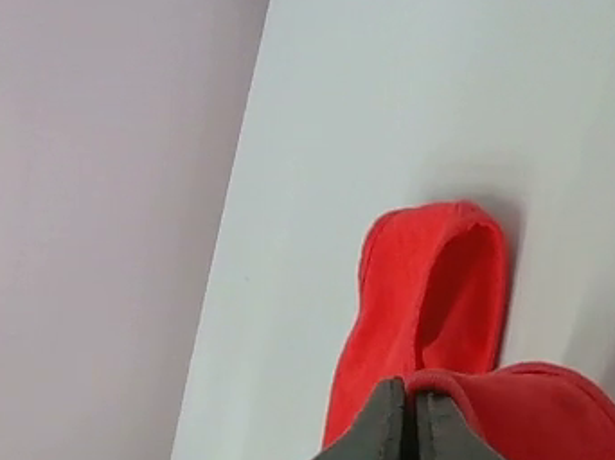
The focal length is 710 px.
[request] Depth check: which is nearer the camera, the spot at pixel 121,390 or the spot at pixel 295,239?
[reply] The spot at pixel 295,239
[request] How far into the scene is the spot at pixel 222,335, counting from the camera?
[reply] Approx. 62 cm
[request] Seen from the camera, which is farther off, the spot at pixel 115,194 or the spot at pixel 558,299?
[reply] The spot at pixel 115,194
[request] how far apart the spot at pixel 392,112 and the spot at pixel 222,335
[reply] Approx. 31 cm
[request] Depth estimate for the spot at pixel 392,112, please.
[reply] Approx. 39 cm
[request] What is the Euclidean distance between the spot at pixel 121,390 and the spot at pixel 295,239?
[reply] Approx. 42 cm
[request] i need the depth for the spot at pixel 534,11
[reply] Approx. 28 cm
